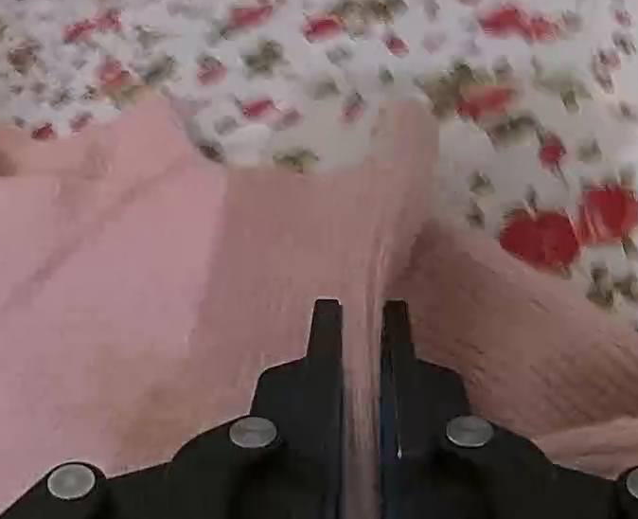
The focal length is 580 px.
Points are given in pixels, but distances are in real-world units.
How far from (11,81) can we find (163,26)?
0.374ft

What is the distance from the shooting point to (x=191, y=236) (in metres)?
0.184

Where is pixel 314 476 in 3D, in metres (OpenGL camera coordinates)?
(-0.001, -0.031, -0.078)

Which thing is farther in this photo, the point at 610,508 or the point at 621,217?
the point at 621,217

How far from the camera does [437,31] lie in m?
0.214

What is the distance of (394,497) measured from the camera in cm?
7.4

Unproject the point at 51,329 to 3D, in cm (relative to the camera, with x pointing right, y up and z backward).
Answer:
(-8.9, -2.5, -18.0)

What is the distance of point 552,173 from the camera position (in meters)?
0.163

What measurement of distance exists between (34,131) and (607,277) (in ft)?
0.894

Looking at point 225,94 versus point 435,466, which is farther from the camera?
point 225,94

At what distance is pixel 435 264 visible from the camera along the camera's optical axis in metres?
0.147

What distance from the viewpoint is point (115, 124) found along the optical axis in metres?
0.233

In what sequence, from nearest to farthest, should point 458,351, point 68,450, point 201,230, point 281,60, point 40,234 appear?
point 458,351, point 68,450, point 201,230, point 40,234, point 281,60

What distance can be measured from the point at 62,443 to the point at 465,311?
0.121m

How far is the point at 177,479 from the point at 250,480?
10 mm

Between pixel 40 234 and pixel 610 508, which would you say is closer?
pixel 610 508

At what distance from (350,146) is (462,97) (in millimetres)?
42

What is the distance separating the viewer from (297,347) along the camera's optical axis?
14.9 cm

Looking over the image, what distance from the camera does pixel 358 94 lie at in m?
0.209

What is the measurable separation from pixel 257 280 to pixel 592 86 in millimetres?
127

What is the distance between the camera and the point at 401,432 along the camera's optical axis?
0.084 m

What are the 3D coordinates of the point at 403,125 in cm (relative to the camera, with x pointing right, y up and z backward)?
(2.7, 4.3, -18.5)

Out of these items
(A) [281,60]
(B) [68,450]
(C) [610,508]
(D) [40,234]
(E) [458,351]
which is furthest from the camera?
(A) [281,60]
